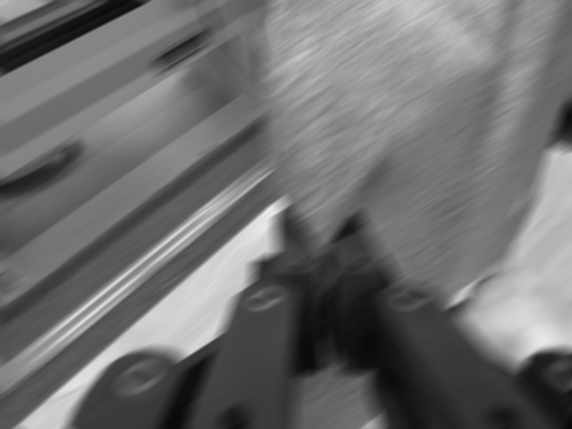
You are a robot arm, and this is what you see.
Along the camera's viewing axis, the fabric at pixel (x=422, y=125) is 3.6 inches out.
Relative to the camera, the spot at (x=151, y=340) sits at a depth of 16.1 inches.
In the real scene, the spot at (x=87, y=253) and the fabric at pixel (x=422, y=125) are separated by 55.1 inches, point to point.
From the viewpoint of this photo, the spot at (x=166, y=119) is 68.1 inches away.
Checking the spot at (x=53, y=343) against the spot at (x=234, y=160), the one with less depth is the spot at (x=53, y=343).
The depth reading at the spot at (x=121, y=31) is 45.7 inches.
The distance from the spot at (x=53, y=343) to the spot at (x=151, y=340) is 35.3 inches.
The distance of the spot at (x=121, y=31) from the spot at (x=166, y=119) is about 23.0 inches.
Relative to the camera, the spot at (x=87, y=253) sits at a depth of 50.8 inches.
